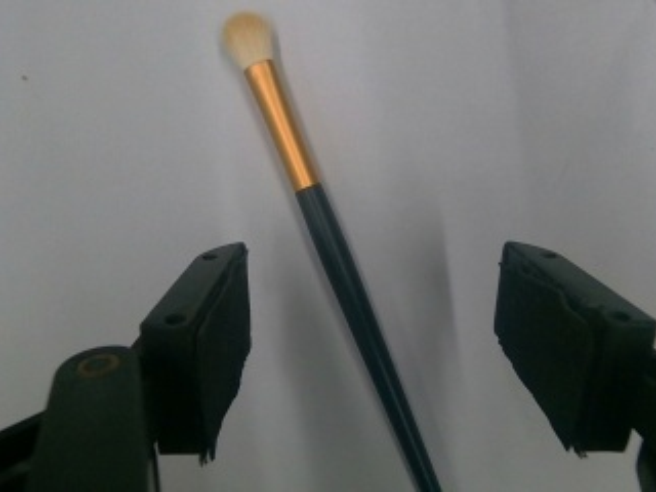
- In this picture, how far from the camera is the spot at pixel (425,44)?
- approx. 12cm
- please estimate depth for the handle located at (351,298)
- approx. 12cm
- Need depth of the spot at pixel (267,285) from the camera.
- approx. 13cm
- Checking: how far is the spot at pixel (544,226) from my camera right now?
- approx. 12cm
